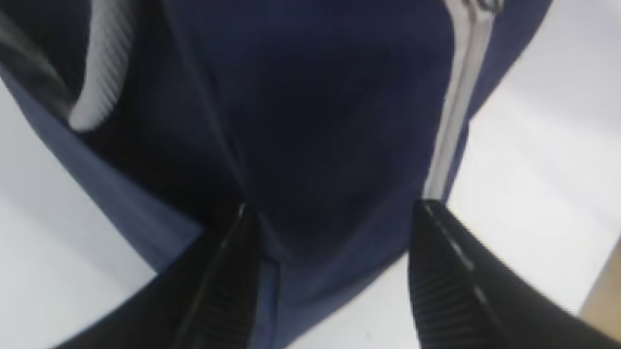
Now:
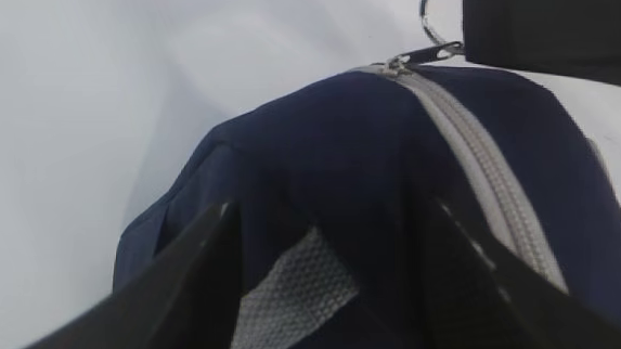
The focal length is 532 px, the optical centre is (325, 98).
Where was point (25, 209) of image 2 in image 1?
out of view
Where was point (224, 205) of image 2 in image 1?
on the gripper
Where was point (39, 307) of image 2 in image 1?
out of view
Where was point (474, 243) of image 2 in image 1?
on the gripper
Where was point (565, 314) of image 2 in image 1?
on the gripper
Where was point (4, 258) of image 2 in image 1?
out of view
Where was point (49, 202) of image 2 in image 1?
out of view
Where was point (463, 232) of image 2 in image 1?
on the gripper
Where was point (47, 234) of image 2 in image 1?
out of view
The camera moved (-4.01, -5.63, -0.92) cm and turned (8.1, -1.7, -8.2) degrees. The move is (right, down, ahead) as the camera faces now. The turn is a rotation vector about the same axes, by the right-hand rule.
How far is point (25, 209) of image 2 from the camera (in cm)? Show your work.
Same point in image 1: out of view, so can't triangulate
Depth by eye ~ 31.0 cm
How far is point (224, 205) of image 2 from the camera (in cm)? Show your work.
Same point in image 1: it moves with the camera, so can't triangulate
Depth by eye ~ 11.1 cm
